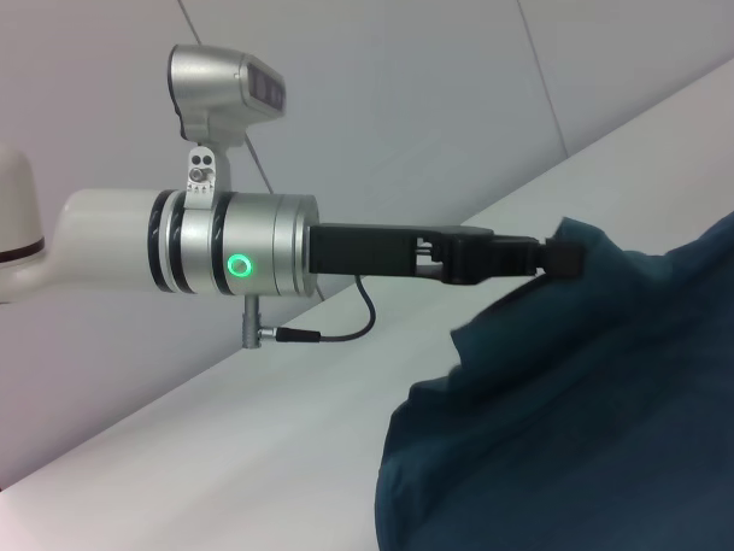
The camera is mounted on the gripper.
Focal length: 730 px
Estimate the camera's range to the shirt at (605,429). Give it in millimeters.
444
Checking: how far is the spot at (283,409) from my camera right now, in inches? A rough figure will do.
26
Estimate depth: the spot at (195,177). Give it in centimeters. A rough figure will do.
42
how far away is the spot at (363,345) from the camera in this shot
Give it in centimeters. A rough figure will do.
72
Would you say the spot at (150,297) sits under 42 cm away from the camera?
no
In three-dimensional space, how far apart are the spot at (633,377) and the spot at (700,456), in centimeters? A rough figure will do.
9
